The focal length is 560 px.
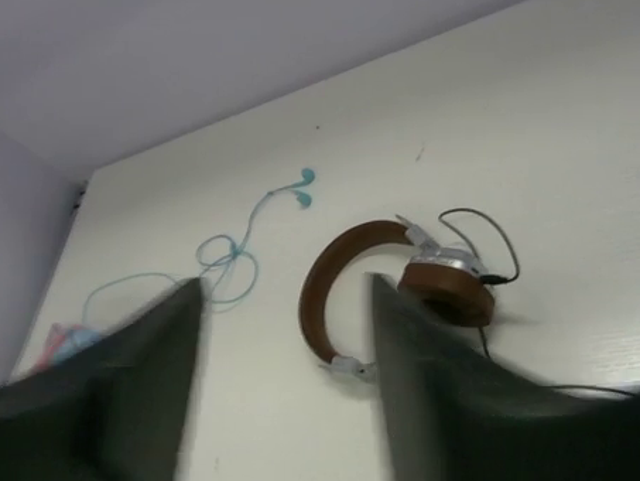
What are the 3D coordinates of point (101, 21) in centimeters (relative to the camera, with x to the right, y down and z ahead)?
(-29.6, -29.4, 72.9)

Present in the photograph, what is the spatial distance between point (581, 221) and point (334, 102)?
1.208 ft

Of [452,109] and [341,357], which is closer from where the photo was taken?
[341,357]

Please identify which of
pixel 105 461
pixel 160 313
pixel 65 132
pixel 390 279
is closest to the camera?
pixel 105 461

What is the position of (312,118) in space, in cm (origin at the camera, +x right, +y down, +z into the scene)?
(-1.0, -16.4, 74.2)

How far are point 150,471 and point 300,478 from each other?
442 mm

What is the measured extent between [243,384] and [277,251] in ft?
0.512

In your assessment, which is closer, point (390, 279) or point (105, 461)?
point (105, 461)

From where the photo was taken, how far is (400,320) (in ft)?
0.350

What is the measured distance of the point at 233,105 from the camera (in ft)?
2.764

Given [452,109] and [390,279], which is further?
[452,109]

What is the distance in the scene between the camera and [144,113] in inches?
34.53

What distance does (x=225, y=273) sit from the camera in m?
0.685

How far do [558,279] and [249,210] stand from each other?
0.390 m

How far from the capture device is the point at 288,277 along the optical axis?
0.625m

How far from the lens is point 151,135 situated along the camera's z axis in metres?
0.920

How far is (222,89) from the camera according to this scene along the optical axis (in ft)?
2.676

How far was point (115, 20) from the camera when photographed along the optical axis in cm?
72.7

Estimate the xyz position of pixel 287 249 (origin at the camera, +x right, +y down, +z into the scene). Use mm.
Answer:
(-38, 10, 647)

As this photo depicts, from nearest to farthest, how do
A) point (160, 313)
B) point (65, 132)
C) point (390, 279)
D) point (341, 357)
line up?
point (160, 313)
point (341, 357)
point (390, 279)
point (65, 132)

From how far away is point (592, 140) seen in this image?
1.665ft

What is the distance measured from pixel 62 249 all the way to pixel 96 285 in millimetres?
237

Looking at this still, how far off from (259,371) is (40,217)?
2.040 feet
